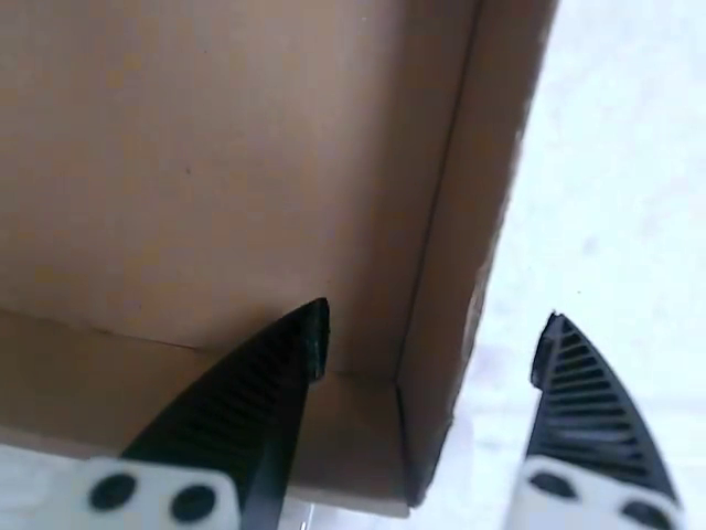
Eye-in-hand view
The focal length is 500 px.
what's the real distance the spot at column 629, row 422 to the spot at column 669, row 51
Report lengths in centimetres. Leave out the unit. 10.4
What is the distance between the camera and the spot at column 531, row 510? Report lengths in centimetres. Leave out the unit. 7.1
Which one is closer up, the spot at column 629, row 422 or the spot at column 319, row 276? spot at column 629, row 422
